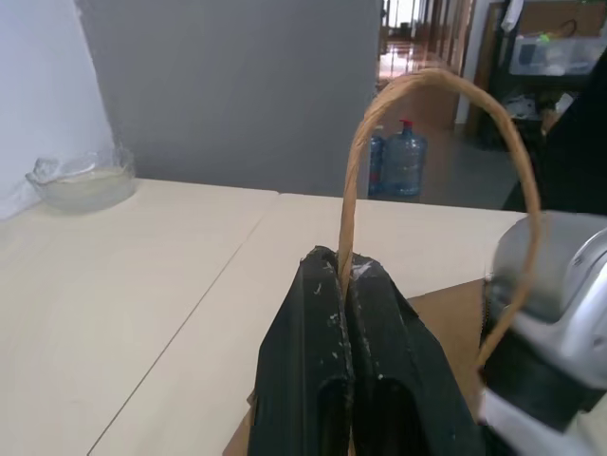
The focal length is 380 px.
What's the depth to point <497, 409> in millimeters?

About 178 millimeters

Which one is less deep in the scene, point <17, 216> or point <101, 123>?

Point <17, 216>

What's the distance to point <38, 204> from the camera position in millimeters?

About 610 millimeters

Range to point <174, 314> in millimeters?

About 380 millimeters

What is the distance between the camera and point <79, 50> in millimeters?

About 650 millimeters

Guess how far point <213, 437> is from the lens. Measure in millimeters.

About 268 millimeters

Using depth, how far is point <213, 437> from point <17, 216> in millimeters?

About 524 millimeters

